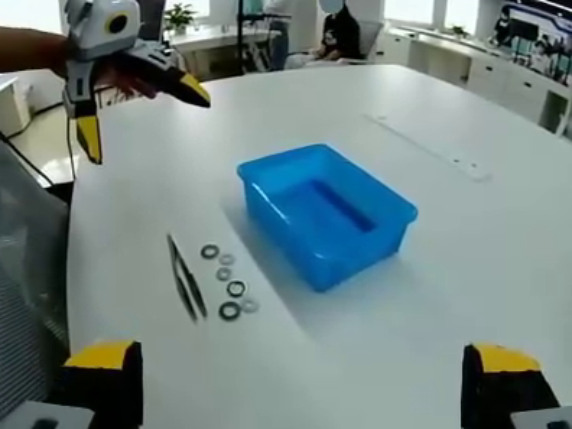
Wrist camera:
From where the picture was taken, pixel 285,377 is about 20 cm away.
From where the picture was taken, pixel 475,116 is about 68 cm away.
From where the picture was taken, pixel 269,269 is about 29 cm away.
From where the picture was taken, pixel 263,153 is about 47 cm away.
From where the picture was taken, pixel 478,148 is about 52 cm away.
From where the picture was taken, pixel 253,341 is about 23 cm away.
